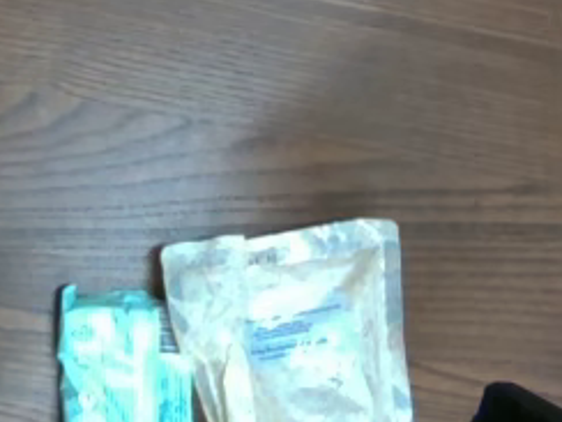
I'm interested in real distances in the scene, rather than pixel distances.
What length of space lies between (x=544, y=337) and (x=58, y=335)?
1.007 feet

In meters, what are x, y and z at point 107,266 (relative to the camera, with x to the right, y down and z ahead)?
(-0.099, 0.032, 0.421)

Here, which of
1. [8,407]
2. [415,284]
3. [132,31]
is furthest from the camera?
[415,284]

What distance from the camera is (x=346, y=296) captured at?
1.475 feet

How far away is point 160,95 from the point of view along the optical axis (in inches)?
17.31

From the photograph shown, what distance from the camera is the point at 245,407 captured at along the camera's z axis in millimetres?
398

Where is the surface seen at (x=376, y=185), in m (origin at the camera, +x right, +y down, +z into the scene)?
(0.056, -0.016, 0.489)

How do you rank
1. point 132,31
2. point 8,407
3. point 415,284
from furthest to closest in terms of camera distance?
point 415,284
point 132,31
point 8,407

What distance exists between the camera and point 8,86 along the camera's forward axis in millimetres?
405

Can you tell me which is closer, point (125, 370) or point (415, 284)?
point (125, 370)

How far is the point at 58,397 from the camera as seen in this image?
1.330 ft

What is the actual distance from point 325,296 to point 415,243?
0.081 metres

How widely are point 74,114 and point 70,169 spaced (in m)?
0.033

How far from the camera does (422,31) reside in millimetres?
510

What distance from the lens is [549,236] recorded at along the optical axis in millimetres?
533

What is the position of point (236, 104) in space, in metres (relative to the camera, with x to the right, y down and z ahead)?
(-0.028, -0.064, 0.458)

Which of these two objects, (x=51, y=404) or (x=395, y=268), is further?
(x=395, y=268)

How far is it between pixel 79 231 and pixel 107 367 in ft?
0.252

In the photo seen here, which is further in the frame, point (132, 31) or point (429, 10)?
point (429, 10)

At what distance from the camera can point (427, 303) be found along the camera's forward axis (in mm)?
496

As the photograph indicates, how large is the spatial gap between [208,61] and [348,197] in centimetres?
12.0

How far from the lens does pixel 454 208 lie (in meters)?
0.508

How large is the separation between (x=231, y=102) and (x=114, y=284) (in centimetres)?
13.0
